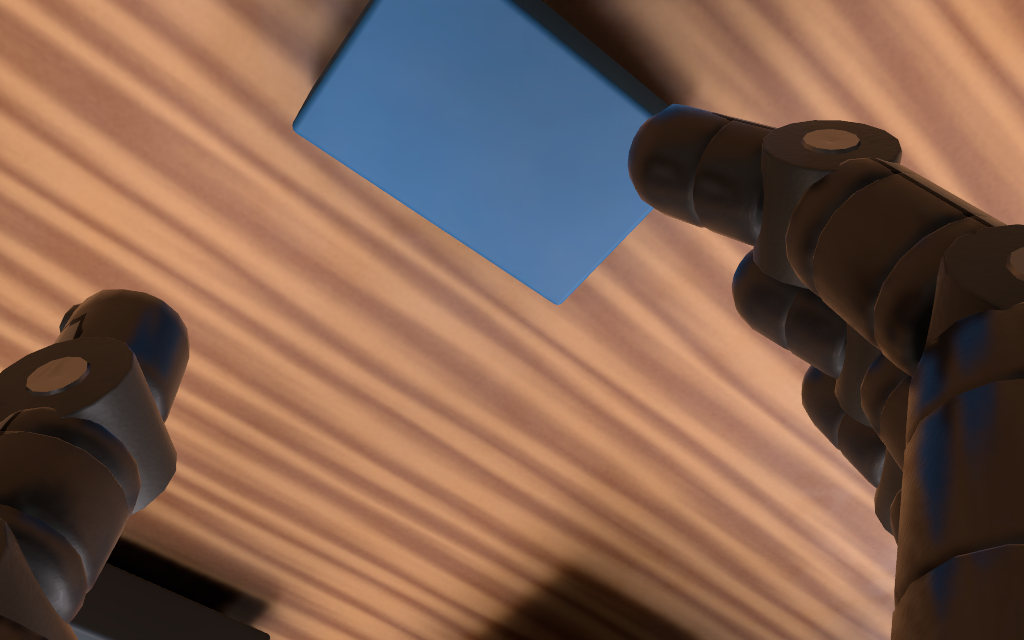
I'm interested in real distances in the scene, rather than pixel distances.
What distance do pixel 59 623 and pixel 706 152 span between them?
96 millimetres

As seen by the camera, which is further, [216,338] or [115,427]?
[216,338]

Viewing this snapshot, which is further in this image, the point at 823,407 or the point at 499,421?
the point at 499,421

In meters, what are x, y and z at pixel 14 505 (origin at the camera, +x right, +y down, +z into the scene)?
(-0.056, 0.021, 0.094)

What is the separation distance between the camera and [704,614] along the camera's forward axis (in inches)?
14.71

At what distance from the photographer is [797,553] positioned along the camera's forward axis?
1.153 feet

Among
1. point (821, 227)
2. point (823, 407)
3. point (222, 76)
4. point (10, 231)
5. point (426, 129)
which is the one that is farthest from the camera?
point (10, 231)

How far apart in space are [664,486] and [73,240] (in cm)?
22.8

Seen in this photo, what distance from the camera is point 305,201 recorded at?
0.256 metres

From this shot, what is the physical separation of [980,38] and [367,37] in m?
0.168

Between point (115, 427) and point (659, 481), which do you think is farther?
point (659, 481)

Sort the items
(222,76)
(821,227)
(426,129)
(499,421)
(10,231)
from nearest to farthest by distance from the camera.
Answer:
1. (821,227)
2. (426,129)
3. (222,76)
4. (10,231)
5. (499,421)

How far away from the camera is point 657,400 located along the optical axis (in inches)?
11.92

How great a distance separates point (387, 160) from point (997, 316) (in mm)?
170

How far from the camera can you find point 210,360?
289 mm

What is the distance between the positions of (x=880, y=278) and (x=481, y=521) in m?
0.272

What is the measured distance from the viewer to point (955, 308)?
7.4 centimetres

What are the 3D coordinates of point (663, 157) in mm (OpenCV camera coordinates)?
(21, -22, 113)

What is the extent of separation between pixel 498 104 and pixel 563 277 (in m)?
0.054

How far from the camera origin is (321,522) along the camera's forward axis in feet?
1.103

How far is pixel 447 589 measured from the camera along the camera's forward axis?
361mm

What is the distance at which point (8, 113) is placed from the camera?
23.9 cm

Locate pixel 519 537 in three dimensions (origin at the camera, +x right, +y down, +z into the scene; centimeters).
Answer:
(0.3, 9.0, 34.3)
